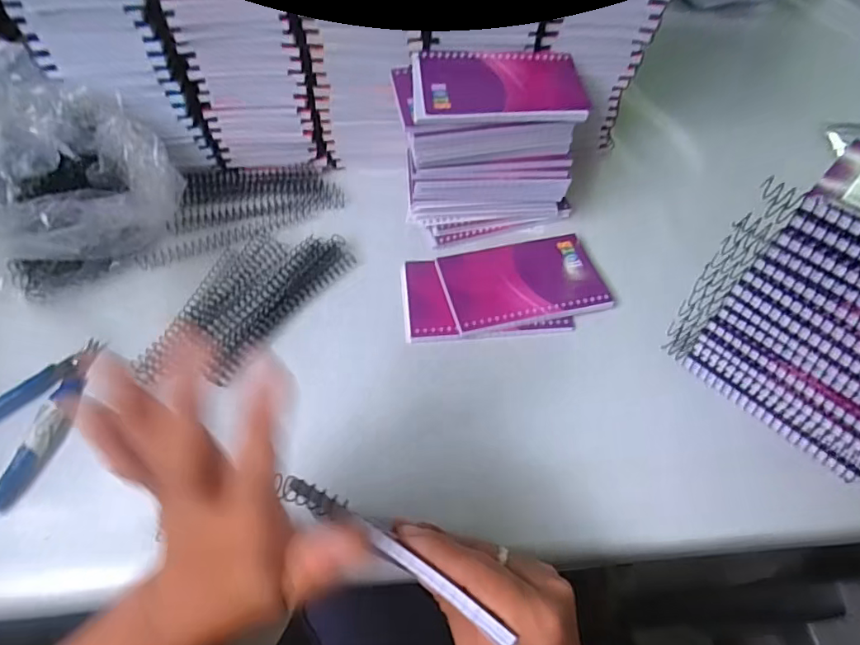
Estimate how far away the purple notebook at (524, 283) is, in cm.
43.2
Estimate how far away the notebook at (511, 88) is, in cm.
41.2
